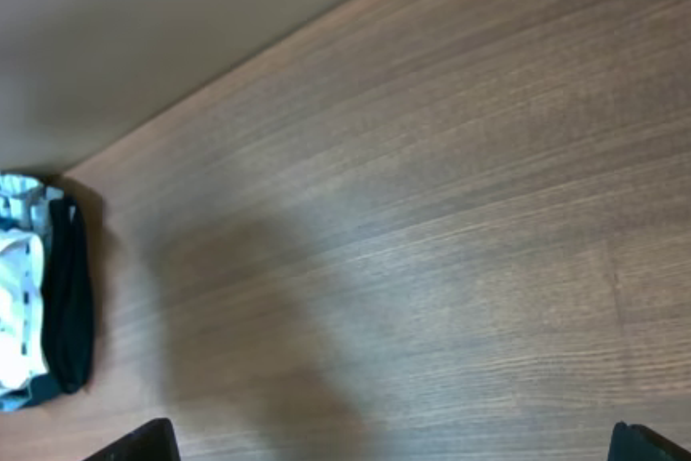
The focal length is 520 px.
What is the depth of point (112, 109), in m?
0.581
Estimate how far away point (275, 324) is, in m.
0.466
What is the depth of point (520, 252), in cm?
36.5
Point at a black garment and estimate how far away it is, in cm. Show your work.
Position in the image: (66, 336)
Endpoints: (67, 196), (67, 392)
Span in pixels = 392 - 196 = 196 px
Physical span ≈ 23.8 cm
Distance from the camera = focal length * physical span / span in pixels = 520 * 23.8 / 196 = 63.1 cm
